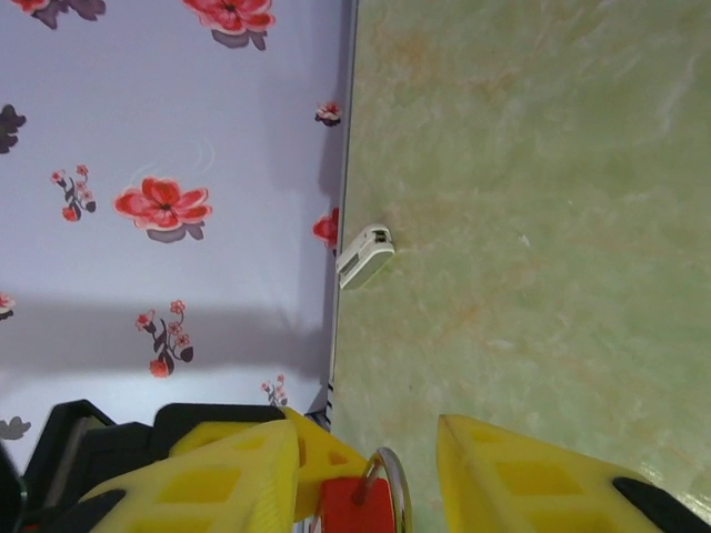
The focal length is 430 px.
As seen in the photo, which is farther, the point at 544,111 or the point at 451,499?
the point at 544,111

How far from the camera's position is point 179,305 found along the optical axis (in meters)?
0.617

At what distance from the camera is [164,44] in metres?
0.540

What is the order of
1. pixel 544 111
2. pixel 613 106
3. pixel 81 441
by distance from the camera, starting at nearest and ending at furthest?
pixel 81 441 → pixel 613 106 → pixel 544 111

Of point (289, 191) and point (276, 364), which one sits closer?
point (289, 191)

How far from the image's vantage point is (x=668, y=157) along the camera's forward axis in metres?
0.243

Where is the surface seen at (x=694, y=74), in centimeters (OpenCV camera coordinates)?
(18.1, -10.3, 23.0)

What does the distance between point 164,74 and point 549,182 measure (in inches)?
19.24

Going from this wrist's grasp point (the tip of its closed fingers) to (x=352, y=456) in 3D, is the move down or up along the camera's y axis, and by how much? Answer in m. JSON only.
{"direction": "down", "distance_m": 0.023}

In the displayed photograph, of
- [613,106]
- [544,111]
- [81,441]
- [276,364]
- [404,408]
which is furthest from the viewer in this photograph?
[276,364]

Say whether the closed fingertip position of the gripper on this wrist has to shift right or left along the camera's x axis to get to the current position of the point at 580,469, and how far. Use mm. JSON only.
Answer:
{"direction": "right", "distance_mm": 33}

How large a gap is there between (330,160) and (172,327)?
1.122 feet

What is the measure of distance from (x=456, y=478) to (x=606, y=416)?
254mm

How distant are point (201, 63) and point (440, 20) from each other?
325 mm

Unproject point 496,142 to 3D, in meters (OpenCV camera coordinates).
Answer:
(0.113, -0.102, 0.354)

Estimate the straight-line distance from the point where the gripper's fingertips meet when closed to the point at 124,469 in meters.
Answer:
0.078

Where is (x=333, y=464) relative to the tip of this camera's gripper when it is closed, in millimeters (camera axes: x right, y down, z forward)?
(-9, 24, 39)

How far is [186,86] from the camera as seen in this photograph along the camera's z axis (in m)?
0.562

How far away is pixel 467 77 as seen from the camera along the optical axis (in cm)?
38.1

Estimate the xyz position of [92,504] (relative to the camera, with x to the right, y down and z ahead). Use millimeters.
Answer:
(-38, 34, 61)

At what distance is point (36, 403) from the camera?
558 mm

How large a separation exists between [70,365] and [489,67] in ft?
2.004

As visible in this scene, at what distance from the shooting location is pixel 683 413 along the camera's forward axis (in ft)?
0.784

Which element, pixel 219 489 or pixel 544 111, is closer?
pixel 219 489

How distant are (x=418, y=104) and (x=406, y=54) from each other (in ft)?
0.209

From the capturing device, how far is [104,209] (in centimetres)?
54.9

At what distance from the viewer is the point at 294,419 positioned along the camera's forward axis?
0.460 feet
